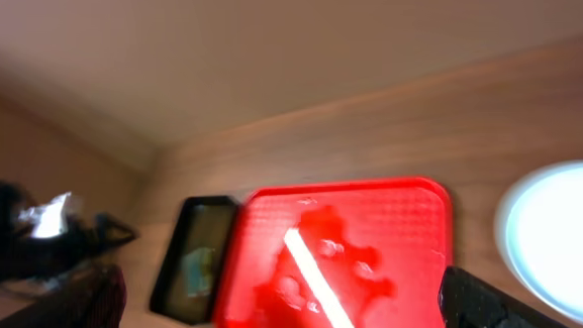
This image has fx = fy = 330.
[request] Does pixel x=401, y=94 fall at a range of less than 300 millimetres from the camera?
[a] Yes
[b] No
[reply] [b] No
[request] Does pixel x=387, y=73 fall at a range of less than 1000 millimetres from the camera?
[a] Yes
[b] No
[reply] [a] Yes
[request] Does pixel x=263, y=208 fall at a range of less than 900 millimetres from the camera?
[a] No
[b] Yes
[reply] [b] Yes
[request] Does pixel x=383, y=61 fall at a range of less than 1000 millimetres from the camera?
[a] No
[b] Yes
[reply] [b] Yes
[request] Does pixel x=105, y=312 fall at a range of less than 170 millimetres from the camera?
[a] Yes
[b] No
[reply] [a] Yes
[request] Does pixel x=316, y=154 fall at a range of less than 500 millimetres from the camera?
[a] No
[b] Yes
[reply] [a] No
